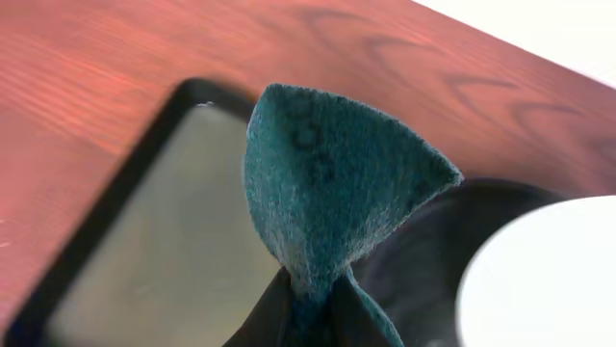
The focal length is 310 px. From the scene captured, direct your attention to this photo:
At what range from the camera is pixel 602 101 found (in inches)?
16.04

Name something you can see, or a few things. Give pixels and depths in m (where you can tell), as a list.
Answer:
- black tray [452, 251]: 0.318 m
- rectangular green tray [144, 241]: 0.284 m
- lifted plate [549, 280]

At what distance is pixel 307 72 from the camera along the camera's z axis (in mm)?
360

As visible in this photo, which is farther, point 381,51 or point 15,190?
point 381,51

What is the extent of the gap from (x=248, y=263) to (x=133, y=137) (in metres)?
0.17

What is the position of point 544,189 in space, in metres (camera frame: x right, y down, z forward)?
(0.255, 0.017, 0.338)

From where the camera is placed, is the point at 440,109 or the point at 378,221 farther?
the point at 440,109

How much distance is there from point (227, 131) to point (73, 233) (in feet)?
0.53

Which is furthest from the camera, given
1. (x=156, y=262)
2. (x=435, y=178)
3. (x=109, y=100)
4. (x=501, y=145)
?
(x=501, y=145)

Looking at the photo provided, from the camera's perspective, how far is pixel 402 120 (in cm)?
35.9

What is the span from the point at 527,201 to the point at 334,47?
278mm

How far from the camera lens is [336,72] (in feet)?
1.20

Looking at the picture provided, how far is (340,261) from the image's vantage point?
8.2 centimetres

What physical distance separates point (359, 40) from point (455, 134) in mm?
162

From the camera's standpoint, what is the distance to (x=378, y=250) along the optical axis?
0.31m

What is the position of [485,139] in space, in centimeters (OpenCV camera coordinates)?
(20.6, -4.1, 36.7)

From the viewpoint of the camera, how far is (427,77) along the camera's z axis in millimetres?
380

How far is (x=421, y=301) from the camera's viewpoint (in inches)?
11.82
